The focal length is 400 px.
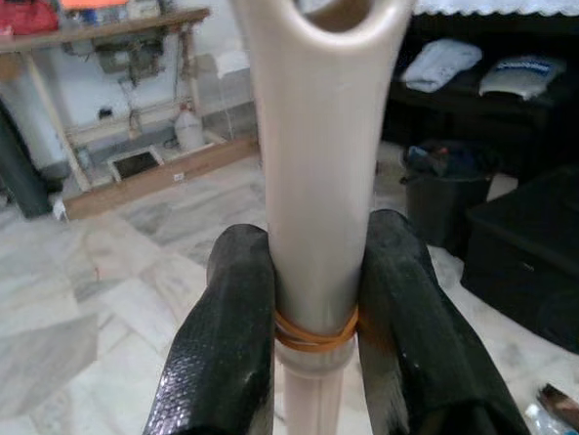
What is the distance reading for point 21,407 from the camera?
95.5 centimetres

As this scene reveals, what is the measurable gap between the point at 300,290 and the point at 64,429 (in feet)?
3.523

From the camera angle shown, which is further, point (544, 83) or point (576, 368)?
point (544, 83)

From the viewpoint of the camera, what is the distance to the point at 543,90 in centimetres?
108.2

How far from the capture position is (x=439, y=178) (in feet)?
3.670

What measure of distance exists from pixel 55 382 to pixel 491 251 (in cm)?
114.5

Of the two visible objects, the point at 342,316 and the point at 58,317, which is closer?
the point at 342,316

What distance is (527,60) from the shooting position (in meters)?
1.164

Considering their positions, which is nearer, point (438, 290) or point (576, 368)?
point (438, 290)

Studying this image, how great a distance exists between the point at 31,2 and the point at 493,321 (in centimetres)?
186.0

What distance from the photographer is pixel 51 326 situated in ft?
3.835

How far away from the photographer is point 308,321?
8.7 centimetres

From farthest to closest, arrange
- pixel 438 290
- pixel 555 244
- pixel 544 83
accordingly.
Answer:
pixel 544 83 > pixel 555 244 > pixel 438 290

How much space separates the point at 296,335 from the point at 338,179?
39 mm

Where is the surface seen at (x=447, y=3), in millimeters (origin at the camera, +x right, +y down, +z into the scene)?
(488, -660, 1236)

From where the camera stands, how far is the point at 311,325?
88mm

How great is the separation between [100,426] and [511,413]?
1043 millimetres

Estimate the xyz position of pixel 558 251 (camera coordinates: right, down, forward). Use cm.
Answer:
(58.7, 7.5, 86.8)

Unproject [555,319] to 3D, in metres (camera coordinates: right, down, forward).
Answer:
(0.605, 0.232, 0.906)

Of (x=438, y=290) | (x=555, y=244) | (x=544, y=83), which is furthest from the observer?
(x=544, y=83)

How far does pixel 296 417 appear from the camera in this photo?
12.3cm

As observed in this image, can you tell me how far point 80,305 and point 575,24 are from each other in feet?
5.182

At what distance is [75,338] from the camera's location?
1.116 m
